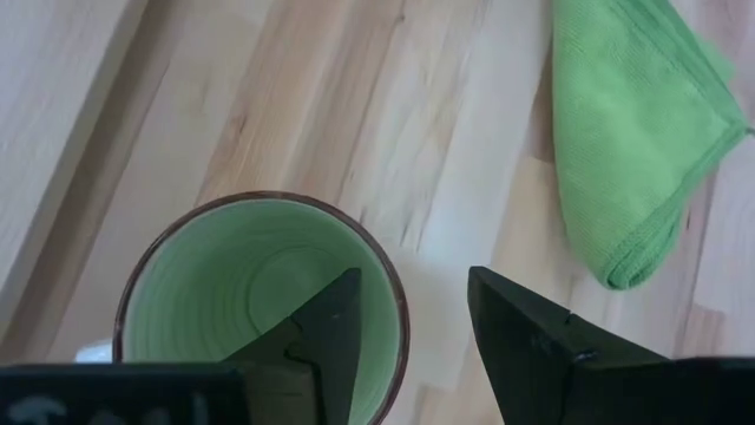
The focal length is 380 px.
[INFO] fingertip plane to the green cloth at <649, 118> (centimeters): 13.0
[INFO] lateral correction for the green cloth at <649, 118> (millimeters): 147 right
